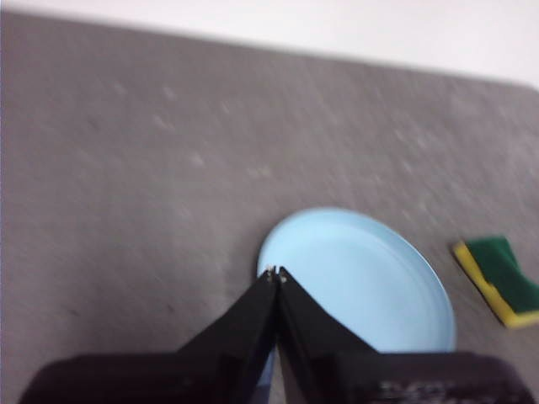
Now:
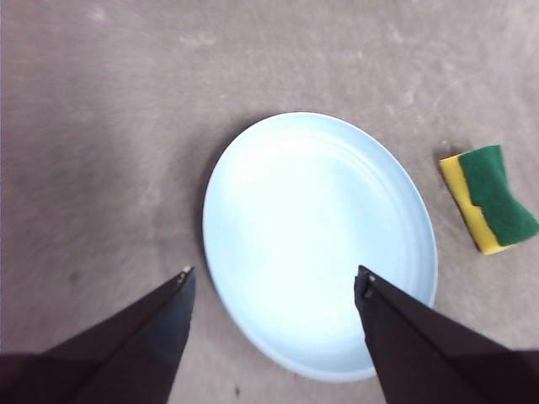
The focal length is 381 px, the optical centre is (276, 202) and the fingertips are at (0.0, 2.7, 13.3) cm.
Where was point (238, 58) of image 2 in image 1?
[285, 182]
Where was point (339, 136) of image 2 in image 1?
[362, 228]
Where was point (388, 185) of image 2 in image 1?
[408, 267]
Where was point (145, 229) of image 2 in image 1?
[219, 284]
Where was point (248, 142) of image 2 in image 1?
[288, 227]
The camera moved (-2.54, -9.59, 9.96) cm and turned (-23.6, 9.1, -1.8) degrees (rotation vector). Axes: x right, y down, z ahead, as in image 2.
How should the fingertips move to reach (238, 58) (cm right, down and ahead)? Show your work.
Match in image 1: (285, 182)
Lens distortion: small
Without the rotation = (285, 182) rotated by (23.6, -9.1, 1.8) degrees = (224, 9)
Disparity in y = 9 - 58 = -49 px
Pixels from centre = 9 - 202 = -193 px
Depth = (focal length · move down - pixels from centre · move ahead) / disparity = (381 · (-9.59) - (-193) · 9.96) / (-49) = (-3653.79 - (-1922.28)) / (-49) = -1731.51 / (-49) = 35.3 cm
Right of the camera = (x - centre x) · depth / focal length = (238 - 276) · 35.3 / 381 = -3.5 cm
Down from the camera = (y - centre y) · depth / focal length = (58 - 202) · 35.3 / 381 = -13.3 cm
From the fingertips = (right, down, depth) - fingertips = (-3.5, -13.3, 35.3) - (0.0, 2.7, 13.3) = (-3.5, -16.0, 22.0) cm
Would closing now pinch that exact spot? no
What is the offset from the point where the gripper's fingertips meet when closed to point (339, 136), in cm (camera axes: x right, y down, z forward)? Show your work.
Match in image 1: (362, 228)
Lens distortion: small
Without the rotation = (362, 228) rotated by (23.6, -9.1, 1.8) degrees = (304, 69)
Disparity in y = 69 - 136 = -67 px
Pixels from centre = 69 - 202 = -133 px
Depth = (focal length · move down - pixels from centre · move ahead) / disparity = (381 · (-9.59) - (-133) · 9.96) / (-67) = (-3653.79 - (-1324.68)) / (-67) = -2329.11 / (-67) = 34.8 cm
Right of the camera = (x - centre x) · depth / focal length = (339 - 276) · 34.8 / 381 = 5.8 cm
Down from the camera = (y - centre y) · depth / focal length = (136 - 202) · 34.8 / 381 = -6.0 cm
From the fingertips = (right, down, depth) - fingertips = (5.8, -6.0, 34.8) - (0.0, 2.7, 13.3) = (5.8, -8.7, 21.5) cm
Would closing now pinch that exact spot? no
